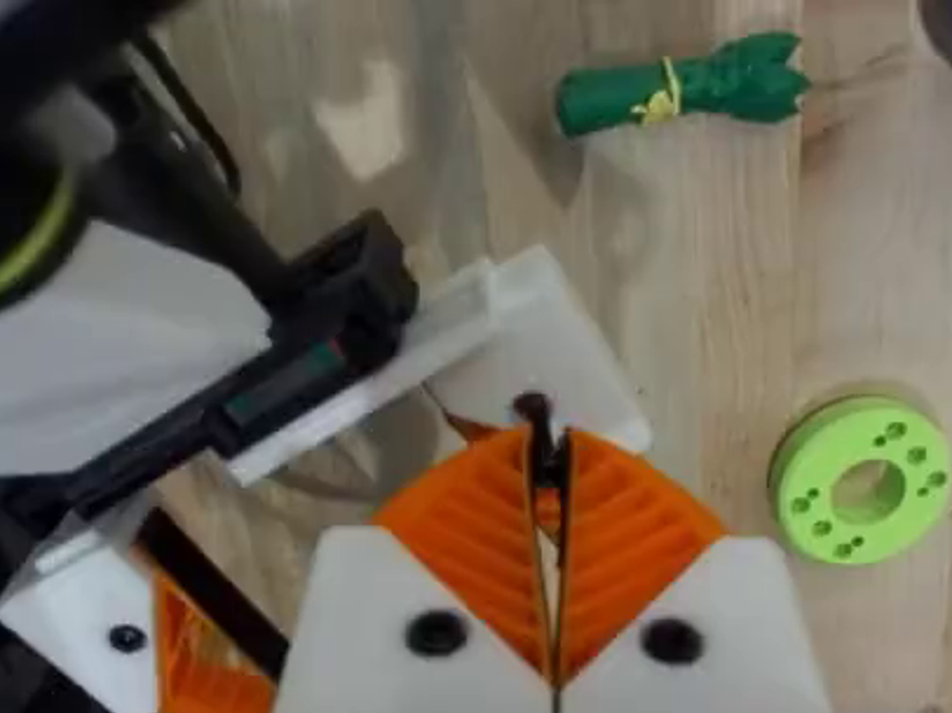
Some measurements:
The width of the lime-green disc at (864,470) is 8.9 cm.
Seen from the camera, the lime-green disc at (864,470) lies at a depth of 43.8 cm.
